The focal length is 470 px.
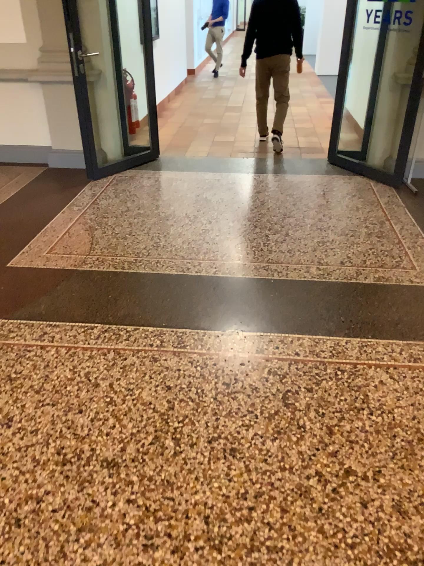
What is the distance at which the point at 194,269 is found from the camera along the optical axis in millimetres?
2902

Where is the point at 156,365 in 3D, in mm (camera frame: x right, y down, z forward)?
(-248, 402, 2137)

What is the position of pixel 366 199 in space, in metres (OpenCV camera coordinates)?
(1.32, -0.66, 3.96)

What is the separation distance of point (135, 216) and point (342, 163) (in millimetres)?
2282

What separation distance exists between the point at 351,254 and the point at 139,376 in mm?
1707

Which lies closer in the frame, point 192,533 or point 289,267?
point 192,533

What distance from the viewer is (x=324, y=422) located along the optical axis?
184 cm

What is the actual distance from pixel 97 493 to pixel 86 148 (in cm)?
338

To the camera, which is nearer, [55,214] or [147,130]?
[55,214]

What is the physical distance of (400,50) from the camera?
13.2 feet

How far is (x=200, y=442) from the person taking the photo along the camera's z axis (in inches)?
69.4

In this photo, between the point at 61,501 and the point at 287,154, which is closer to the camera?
the point at 61,501

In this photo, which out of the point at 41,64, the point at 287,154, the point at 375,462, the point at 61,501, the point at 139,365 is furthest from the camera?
the point at 287,154

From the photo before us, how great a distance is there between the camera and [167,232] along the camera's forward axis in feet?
11.1

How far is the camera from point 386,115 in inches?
170

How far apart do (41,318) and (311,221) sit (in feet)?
6.82

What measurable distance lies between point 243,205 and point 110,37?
2.12m

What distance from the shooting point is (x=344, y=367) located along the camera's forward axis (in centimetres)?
212

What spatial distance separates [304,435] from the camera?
1784mm

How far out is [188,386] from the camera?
2.01m

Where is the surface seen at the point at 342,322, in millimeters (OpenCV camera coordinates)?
(679, 237, 2418)

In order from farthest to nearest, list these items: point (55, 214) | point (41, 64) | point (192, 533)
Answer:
point (41, 64) > point (55, 214) > point (192, 533)

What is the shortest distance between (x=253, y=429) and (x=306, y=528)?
418mm
